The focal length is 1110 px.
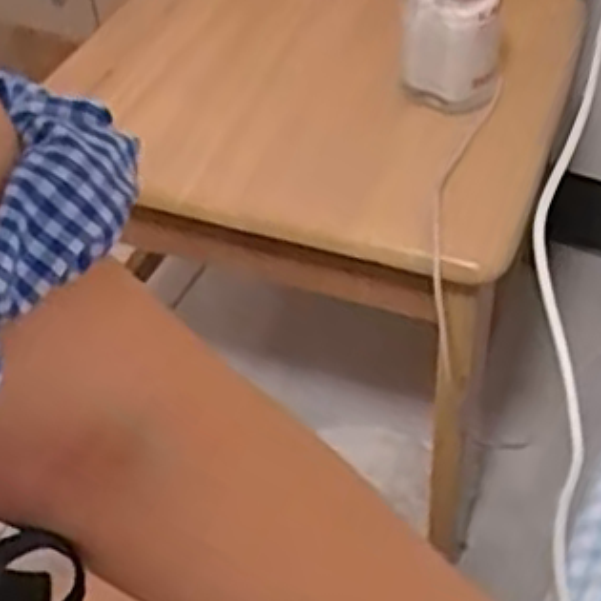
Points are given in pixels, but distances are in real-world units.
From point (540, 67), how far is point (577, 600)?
0.610m

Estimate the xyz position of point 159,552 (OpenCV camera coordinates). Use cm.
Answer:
(-4.1, 7.3, 32.1)

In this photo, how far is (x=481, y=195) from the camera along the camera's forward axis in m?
1.140

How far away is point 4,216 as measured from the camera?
0.271 metres

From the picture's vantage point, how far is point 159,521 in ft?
1.038

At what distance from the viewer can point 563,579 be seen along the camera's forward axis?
548mm

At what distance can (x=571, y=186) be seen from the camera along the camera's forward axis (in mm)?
1241

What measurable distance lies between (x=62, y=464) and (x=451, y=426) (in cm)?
53.6

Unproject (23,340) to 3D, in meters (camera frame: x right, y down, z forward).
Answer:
(-0.072, 0.011, 0.295)

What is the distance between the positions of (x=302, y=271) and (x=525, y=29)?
35.1 centimetres

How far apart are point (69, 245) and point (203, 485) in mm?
79

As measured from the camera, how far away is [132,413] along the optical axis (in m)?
0.304

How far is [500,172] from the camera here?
1.116m

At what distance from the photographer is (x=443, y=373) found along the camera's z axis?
31.55 inches

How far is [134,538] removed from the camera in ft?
1.052

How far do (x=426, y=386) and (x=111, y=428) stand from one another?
2.312 feet

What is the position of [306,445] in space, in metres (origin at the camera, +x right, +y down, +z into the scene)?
(0.002, 0.044, 0.331)
